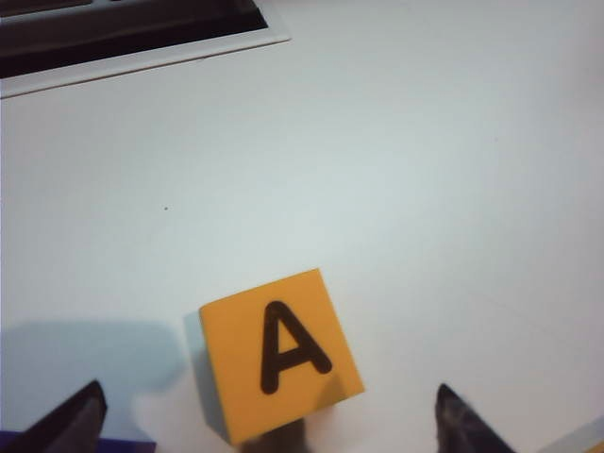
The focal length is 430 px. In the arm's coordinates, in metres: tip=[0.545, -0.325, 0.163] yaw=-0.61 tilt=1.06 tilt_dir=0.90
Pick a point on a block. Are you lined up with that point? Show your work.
Block: pixel (280, 354)
Spot straight below the gripper: (259, 430)
Gap right in the picture ~ 0.005 m
Gap up in the picture ~ 0.024 m
Picture right, in the arm's axes = (cos(yaw), sin(yaw)) = (cos(-0.61), sin(-0.61)) = (0.820, -0.573)
Picture up, in the arm's axes = (-sin(yaw), cos(yaw)) = (0.573, 0.820)
Move = gap right * picture right + gap up * picture up = 0.005 * (0.820, -0.573) + 0.024 * (0.573, 0.820) = (0.018, 0.017) m
Goal = tip + move = (0.545, -0.325) + (0.018, 0.017) = (0.563, -0.308) m
Distance to move = sqrt(0.018**2 + 0.017**2) = 0.025 m
Lined up (within 0.02 m)? 0.025 >= 0.02, so no
